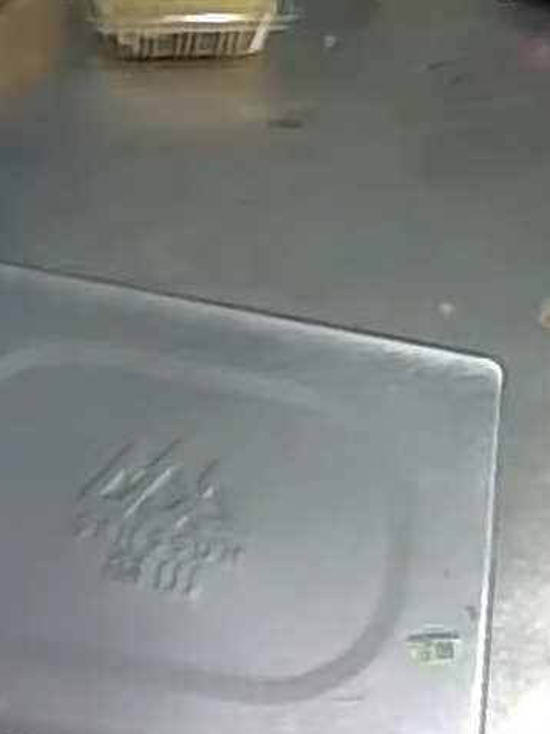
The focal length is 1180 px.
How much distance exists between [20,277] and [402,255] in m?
0.262

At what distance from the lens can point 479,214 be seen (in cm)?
74.6

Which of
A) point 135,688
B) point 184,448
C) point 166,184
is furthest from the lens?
point 166,184

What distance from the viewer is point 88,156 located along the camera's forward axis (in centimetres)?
72.7

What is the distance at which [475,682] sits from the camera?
19.87 inches

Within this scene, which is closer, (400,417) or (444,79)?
(400,417)

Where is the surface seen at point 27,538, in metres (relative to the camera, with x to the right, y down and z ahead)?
(-0.107, 0.074, 0.502)

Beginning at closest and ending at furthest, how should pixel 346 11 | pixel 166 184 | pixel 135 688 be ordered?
1. pixel 135 688
2. pixel 166 184
3. pixel 346 11

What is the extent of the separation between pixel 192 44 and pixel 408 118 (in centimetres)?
14.6

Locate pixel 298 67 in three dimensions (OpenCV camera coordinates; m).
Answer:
(0.015, -0.194, 0.772)

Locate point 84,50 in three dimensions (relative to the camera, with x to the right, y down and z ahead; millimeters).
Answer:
(-126, -208, 775)

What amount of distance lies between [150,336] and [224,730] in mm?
181

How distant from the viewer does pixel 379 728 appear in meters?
0.485

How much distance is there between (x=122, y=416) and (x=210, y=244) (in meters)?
0.200

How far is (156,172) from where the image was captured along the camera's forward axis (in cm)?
72.7

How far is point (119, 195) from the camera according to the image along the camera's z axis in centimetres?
71.4

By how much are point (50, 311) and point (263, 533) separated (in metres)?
0.143

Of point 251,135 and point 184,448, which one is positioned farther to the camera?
point 251,135

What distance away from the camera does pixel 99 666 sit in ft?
1.576

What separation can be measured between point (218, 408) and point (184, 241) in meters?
0.189

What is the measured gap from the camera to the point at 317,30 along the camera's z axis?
2.580ft

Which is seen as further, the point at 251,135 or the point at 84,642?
the point at 251,135

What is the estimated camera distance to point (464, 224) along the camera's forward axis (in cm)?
74.1
